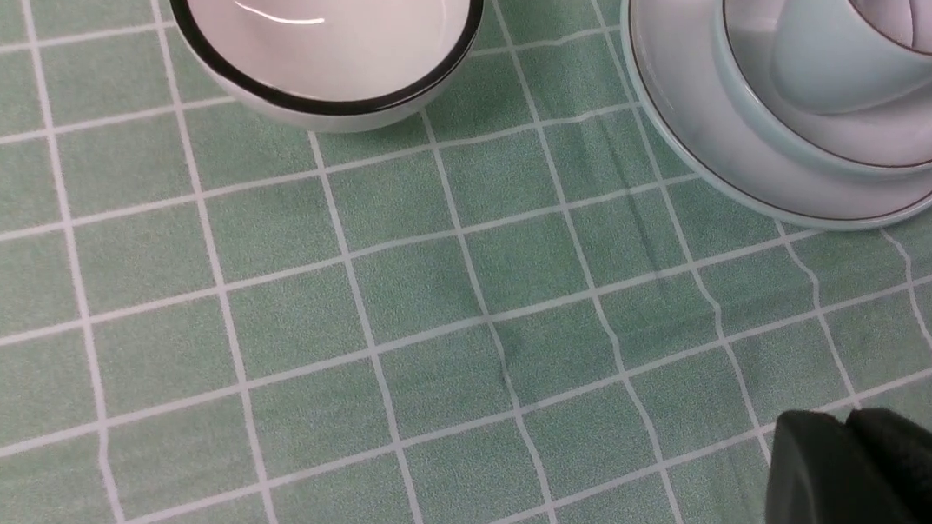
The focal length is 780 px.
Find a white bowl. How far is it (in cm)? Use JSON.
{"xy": [327, 29], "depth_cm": 31.2}
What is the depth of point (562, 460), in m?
0.306
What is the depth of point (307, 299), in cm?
30.6
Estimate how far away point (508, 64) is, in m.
0.354
